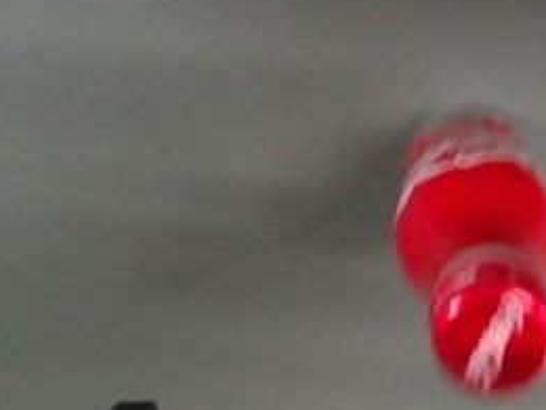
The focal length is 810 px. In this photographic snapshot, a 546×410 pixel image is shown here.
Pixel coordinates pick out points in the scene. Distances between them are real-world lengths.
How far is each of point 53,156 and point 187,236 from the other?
0.065 meters

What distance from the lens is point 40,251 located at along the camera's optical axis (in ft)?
1.230

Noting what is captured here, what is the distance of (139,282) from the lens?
370mm

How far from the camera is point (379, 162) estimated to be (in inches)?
13.24

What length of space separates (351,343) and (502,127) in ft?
0.381

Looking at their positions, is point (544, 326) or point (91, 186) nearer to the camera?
point (544, 326)

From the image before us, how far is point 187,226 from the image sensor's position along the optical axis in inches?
14.13

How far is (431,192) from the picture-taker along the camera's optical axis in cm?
22.7

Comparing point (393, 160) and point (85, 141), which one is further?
point (85, 141)

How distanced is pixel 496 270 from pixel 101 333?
238 millimetres

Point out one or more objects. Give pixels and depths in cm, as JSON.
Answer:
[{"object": "bottle", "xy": [477, 242], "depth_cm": 19.9}]

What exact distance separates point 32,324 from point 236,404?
0.095m

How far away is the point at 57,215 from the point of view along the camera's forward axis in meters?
0.369

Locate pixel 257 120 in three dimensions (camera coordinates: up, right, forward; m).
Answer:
(0.035, -0.005, 0.342)

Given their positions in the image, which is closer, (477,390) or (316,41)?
(477,390)

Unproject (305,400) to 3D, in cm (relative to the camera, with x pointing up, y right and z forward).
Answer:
(-8.6, 1.6, 36.9)

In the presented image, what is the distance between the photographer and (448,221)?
0.700 feet

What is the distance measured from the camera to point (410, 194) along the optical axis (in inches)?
9.47
